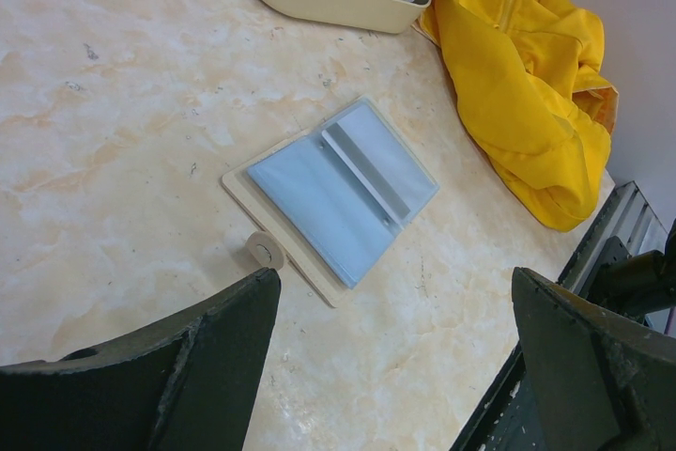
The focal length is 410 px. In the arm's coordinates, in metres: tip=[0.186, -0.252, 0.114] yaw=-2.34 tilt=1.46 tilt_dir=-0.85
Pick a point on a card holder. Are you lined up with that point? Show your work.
Card holder: pixel (335, 194)
Where the gripper would land if lowered vertically: (285, 344)
Gap right in the picture ~ 0.016 m
Gap up in the picture ~ 0.100 m
Picture right, in the arm's axes = (cos(yaw), sin(yaw)) = (cos(-2.34), sin(-2.34)) = (-0.696, -0.718)
Picture up, in the arm's axes = (-sin(yaw), cos(yaw)) = (0.718, -0.696)
Move = gap right * picture right + gap up * picture up = 0.016 * (-0.696, -0.718) + 0.100 * (0.718, -0.696) = (0.061, -0.081) m
Goal = tip + move = (0.186, -0.252) + (0.061, -0.081) = (0.247, -0.333) m
Distance to move = sqrt(0.061**2 + (-0.081)**2) = 0.101 m
Lined up (within 0.02 m)? 0.101 >= 0.02, so no
